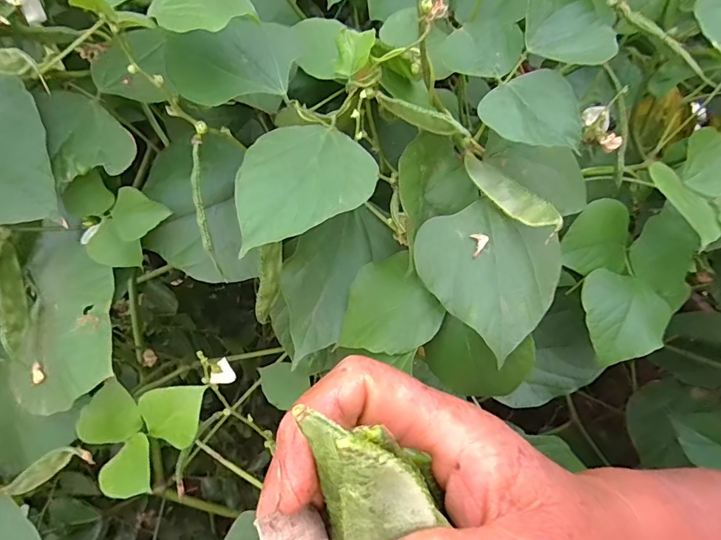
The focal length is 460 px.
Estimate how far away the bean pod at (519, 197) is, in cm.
23.7
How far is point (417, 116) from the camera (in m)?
0.211
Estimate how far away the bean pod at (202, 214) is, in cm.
21.6
